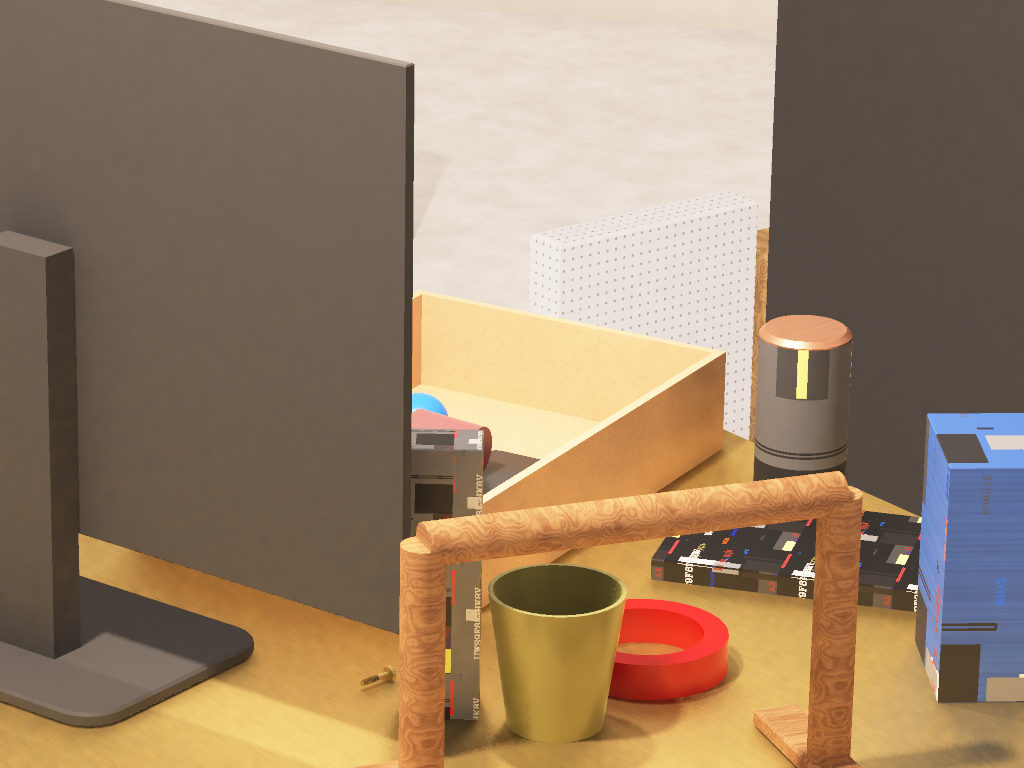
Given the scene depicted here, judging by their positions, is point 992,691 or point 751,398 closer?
point 992,691

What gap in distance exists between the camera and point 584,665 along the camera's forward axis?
262.8 centimetres

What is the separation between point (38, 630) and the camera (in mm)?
2734

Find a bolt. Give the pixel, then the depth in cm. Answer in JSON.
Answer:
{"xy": [386, 674], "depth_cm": 272.9}

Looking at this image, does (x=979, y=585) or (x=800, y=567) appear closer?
(x=979, y=585)

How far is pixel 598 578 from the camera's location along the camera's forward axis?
2677 millimetres

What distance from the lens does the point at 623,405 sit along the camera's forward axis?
124.37 inches

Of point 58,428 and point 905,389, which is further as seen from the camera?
point 905,389

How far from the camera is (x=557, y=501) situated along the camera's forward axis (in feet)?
9.57

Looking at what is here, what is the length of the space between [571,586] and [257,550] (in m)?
0.20

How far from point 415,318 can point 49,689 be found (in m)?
0.62

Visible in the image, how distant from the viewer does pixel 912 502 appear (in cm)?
357.0

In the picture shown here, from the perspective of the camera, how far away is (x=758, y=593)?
2.88 m

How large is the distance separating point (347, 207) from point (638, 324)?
217.3cm

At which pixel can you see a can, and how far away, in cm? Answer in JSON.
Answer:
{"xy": [802, 397], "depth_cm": 300.1}

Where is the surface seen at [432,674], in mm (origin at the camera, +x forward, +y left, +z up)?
(2477, 46, -168)

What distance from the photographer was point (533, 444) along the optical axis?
3.13m

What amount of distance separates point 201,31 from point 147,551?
35.0 centimetres

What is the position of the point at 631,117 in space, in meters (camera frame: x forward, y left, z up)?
(6.112, -0.170, 0.380)
